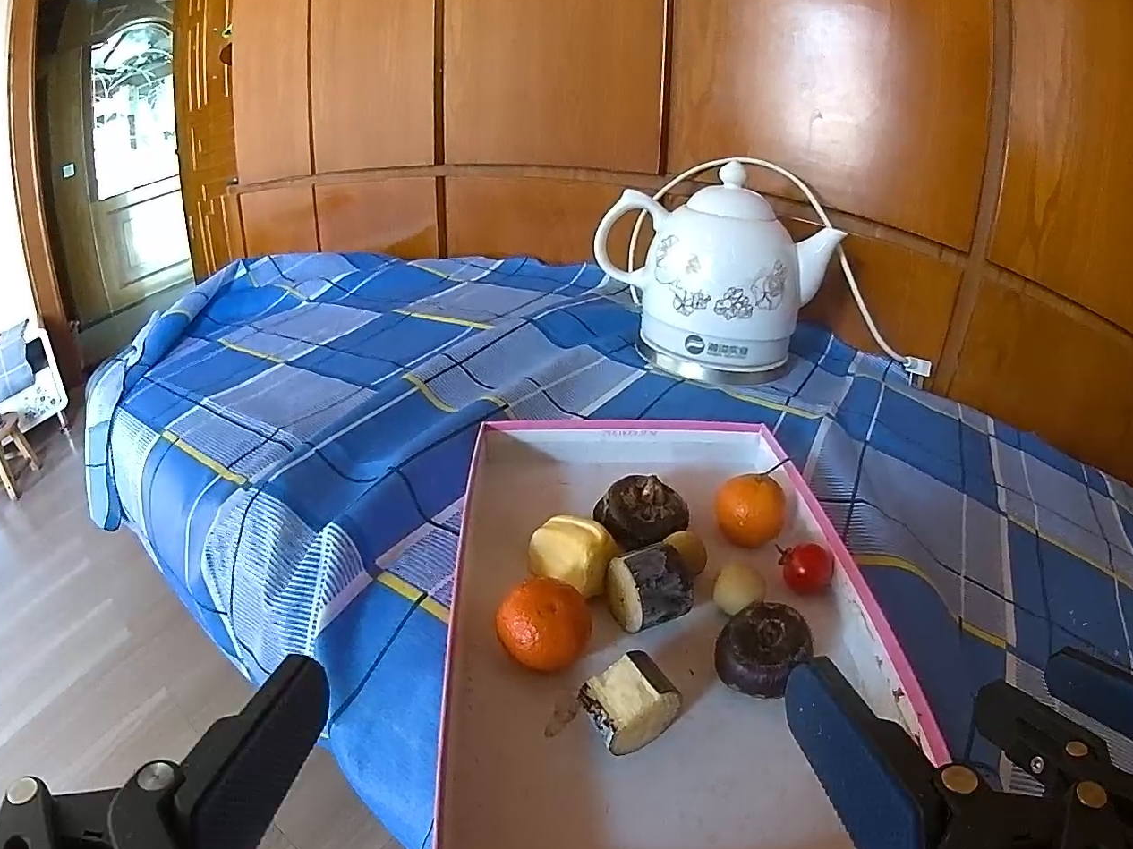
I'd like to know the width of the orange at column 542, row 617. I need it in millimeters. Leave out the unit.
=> 38
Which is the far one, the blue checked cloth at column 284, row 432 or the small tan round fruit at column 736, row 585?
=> blue checked cloth
